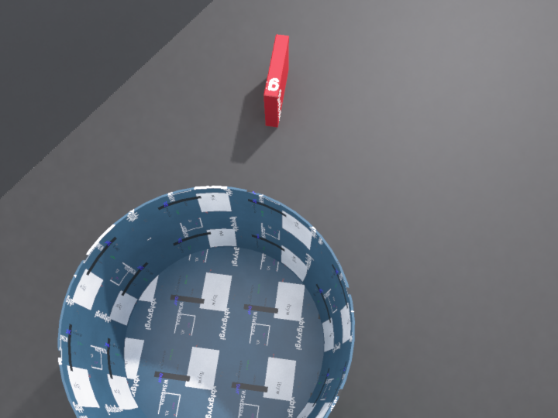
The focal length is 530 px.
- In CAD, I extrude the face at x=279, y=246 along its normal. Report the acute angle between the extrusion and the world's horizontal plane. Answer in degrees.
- 8 degrees.
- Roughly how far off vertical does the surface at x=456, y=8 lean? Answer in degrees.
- 90 degrees.
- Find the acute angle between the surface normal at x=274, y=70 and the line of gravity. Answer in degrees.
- 0 degrees.
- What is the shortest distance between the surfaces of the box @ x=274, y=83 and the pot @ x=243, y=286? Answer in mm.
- 126 mm.
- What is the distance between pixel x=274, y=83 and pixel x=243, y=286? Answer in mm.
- 195 mm.
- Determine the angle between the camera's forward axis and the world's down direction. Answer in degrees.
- 21 degrees.
